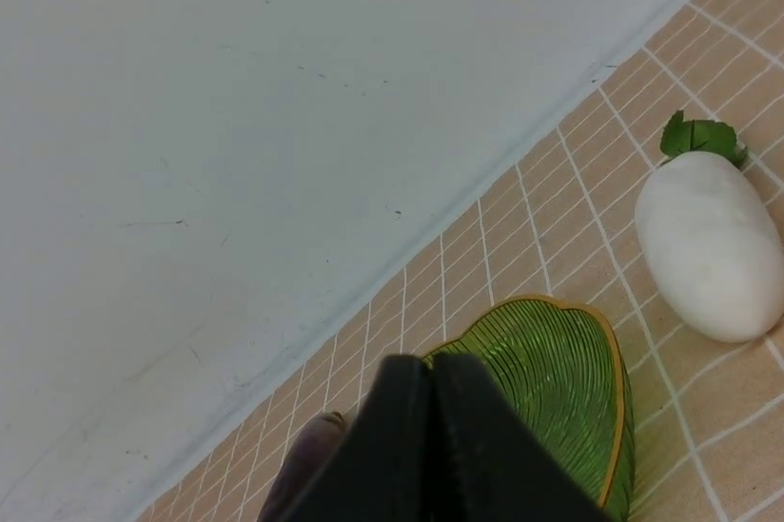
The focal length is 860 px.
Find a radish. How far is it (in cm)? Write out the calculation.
Position in the image: (703, 223)
Edges: (642, 253), (763, 206)
Apparent span = √((763 - 642)² + (253 - 206)²) = 130 px
Actual span ≈ 5.5 cm
Depth = focal length · actual span / apparent span = 860 · 5.5 / 130 = 36.4 cm
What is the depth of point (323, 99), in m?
0.76
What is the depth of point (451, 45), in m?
0.73
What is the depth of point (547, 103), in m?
0.75
